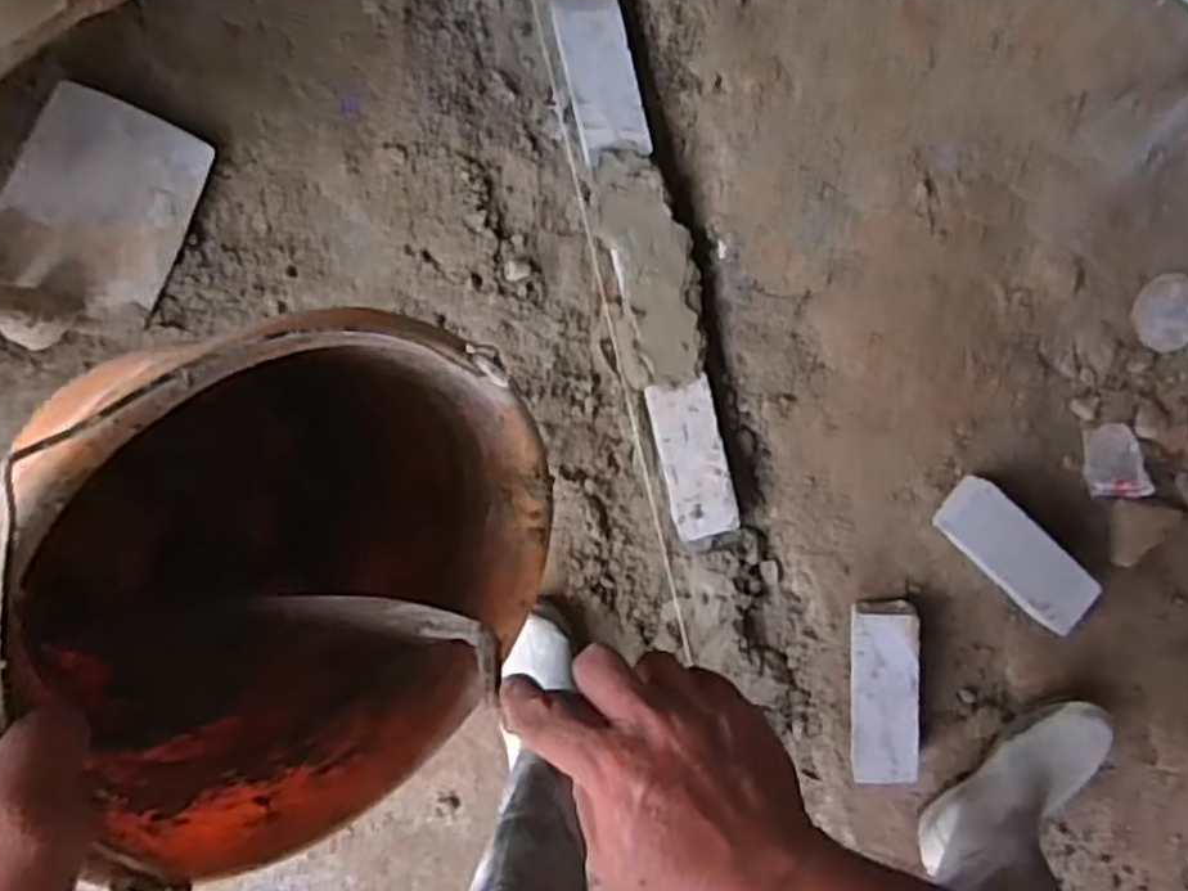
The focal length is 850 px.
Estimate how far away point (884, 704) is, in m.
0.984
